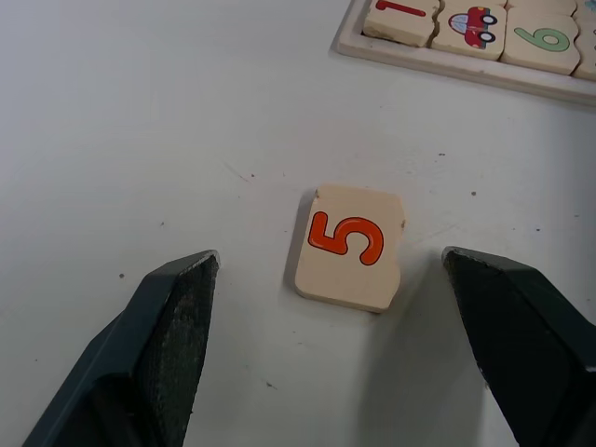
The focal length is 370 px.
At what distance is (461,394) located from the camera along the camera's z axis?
0.283ft

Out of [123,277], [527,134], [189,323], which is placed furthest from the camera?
[527,134]

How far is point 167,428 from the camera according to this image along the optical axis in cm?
6.5

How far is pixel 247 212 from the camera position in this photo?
11.2cm

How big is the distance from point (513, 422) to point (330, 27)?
15.3 cm

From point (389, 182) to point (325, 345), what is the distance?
0.055 meters

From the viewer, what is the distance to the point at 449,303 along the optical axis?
0.098 meters

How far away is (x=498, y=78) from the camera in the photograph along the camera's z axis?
13.8 centimetres

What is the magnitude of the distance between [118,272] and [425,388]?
8.6 centimetres

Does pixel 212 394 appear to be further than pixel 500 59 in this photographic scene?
No

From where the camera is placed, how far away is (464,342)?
0.304ft

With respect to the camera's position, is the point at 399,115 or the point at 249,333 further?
the point at 399,115

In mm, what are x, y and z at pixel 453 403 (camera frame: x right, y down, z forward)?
(36, 42, 85)

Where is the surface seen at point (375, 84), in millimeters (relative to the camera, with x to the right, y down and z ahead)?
(30, -54, 140)

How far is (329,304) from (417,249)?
3.1cm

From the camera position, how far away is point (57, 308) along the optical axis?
0.317ft

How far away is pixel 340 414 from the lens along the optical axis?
84mm

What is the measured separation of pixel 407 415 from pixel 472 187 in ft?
0.235

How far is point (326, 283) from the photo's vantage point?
98 mm

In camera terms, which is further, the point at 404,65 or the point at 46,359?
the point at 404,65

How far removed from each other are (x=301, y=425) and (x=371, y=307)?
1.28 inches

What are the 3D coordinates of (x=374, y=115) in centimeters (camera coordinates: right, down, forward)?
(2.8, -3.9, 13.2)

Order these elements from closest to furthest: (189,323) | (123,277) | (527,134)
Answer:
(189,323) → (123,277) → (527,134)
